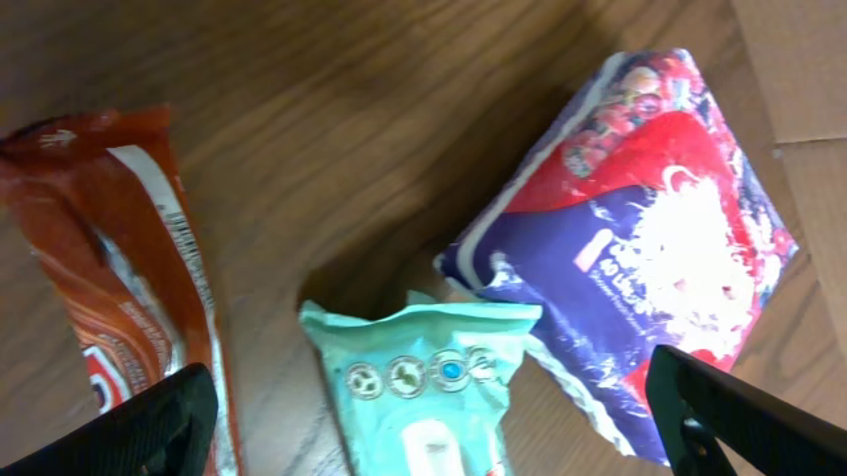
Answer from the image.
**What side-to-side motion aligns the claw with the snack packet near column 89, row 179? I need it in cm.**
9.1 centimetres to the left

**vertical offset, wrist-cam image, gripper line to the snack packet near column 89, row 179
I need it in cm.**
3.7 centimetres up

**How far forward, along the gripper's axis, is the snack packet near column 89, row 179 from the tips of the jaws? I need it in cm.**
4.1 centimetres

